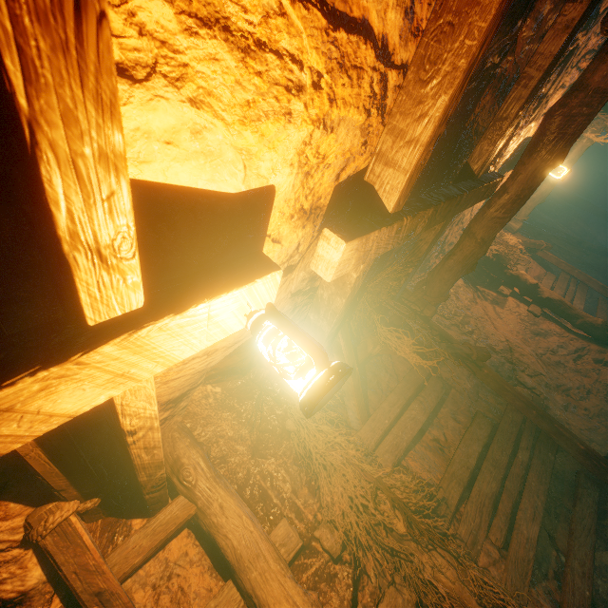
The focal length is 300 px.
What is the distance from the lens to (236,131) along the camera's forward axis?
1.15m

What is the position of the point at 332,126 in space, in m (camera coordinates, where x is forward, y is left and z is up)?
(1.44, -0.14, 0.84)

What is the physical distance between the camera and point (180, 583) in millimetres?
2336

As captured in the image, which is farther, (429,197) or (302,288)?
(302,288)

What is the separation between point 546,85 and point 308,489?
5.51 m

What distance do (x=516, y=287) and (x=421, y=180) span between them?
205 inches

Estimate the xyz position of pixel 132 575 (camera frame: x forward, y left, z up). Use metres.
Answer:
(2.21, 1.25, -1.97)

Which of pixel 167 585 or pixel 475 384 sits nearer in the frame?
pixel 167 585

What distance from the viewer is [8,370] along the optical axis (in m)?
0.72

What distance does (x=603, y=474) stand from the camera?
380 cm

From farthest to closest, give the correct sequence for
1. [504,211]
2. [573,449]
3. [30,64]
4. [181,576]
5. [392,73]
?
[573,449] → [504,211] → [181,576] → [392,73] → [30,64]

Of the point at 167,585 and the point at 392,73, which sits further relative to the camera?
the point at 167,585

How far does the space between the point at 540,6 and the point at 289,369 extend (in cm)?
381

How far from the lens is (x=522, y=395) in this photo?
4.22 m

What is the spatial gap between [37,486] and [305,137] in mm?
2252

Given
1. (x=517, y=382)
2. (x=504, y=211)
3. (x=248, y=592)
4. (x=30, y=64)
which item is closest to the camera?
(x=30, y=64)

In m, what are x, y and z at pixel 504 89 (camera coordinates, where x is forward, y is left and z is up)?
(3.27, -2.16, 2.30)

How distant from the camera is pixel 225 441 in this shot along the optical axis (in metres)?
2.99

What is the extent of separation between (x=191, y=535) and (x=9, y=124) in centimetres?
307

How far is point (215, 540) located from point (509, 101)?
14.6 feet

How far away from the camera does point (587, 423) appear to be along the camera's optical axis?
198 inches

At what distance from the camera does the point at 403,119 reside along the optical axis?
167 centimetres

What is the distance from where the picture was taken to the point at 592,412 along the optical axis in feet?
17.9
